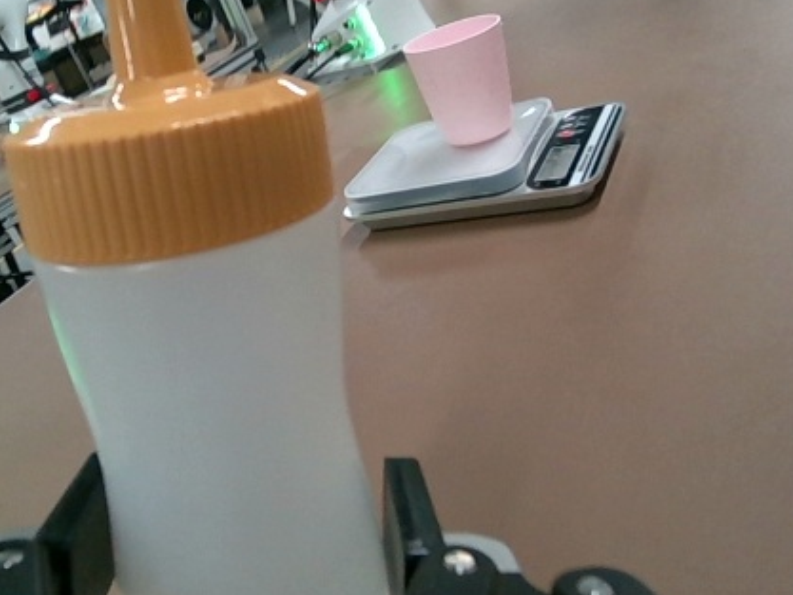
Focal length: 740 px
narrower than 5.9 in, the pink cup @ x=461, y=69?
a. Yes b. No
a.
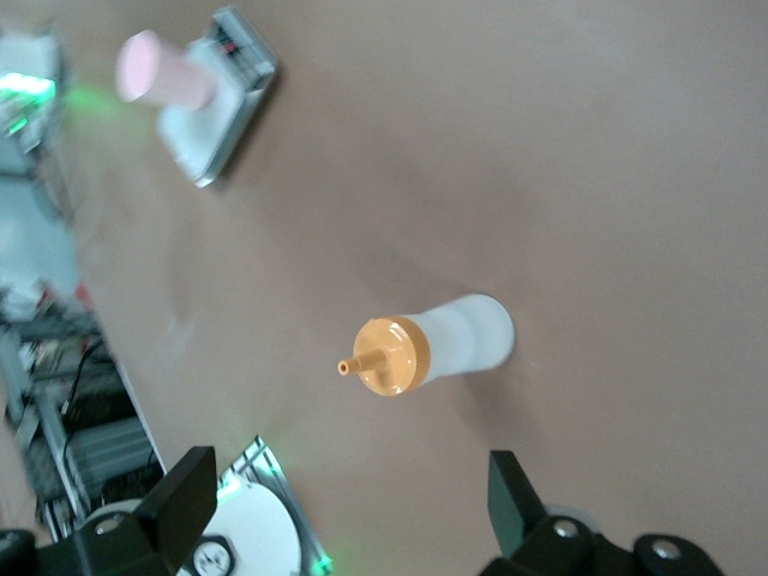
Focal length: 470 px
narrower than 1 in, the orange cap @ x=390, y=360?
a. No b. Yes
a.
